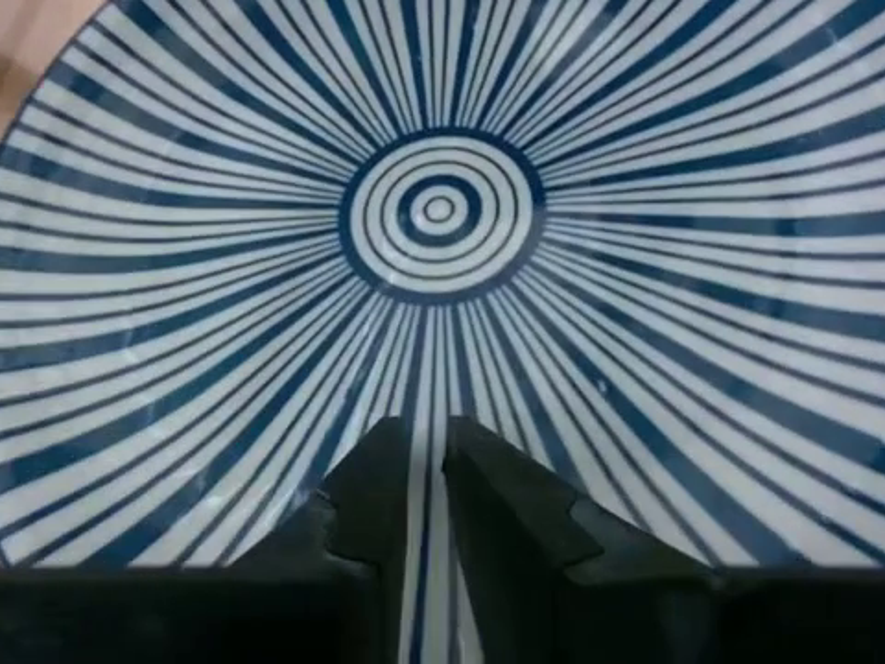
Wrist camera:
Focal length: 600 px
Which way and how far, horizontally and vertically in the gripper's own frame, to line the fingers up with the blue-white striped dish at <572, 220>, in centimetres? right 3.2 centimetres and up 3.5 centimetres
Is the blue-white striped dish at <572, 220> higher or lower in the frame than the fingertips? higher
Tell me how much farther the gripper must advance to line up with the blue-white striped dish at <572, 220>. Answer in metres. 0.032 metres
